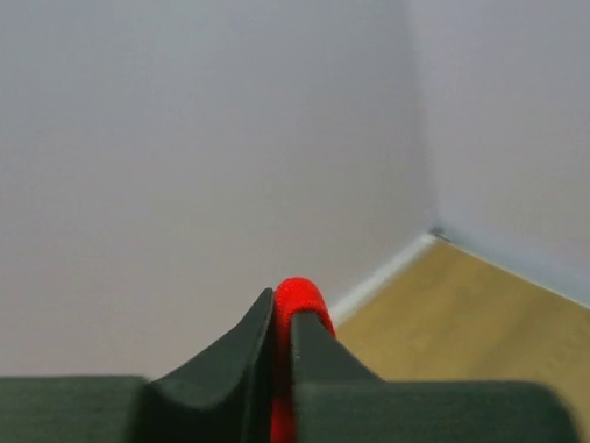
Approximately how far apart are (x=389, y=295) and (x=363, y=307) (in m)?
0.050

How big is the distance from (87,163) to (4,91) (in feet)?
0.329

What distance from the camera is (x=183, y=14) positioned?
1.659 feet

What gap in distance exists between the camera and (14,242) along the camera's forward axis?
19.09 inches

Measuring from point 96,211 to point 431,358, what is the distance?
506mm

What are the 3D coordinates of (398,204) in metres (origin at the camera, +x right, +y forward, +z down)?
(0.185, 0.812, -0.030)

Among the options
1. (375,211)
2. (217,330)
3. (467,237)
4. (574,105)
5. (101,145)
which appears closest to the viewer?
(101,145)

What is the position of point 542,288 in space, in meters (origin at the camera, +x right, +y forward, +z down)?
(0.395, 0.710, 0.108)

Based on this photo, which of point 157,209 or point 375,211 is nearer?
point 157,209

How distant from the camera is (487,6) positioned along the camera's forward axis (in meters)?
0.586

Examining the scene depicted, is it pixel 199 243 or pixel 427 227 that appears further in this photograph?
pixel 427 227

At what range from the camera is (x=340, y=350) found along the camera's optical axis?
0.302ft

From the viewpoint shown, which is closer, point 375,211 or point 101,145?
point 101,145

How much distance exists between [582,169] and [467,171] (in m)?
0.193

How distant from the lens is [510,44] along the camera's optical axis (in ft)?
1.929

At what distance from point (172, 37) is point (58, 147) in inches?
6.67

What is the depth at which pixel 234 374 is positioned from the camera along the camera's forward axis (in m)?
0.079

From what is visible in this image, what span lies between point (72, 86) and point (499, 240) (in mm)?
685

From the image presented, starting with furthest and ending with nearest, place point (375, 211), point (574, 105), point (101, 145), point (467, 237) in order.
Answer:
point (467, 237) → point (375, 211) → point (574, 105) → point (101, 145)

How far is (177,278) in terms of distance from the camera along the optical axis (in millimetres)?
612

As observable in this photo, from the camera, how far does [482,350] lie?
0.655 metres

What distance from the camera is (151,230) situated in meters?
0.568

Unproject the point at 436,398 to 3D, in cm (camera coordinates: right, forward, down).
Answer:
(1.0, 3.2, 1.3)
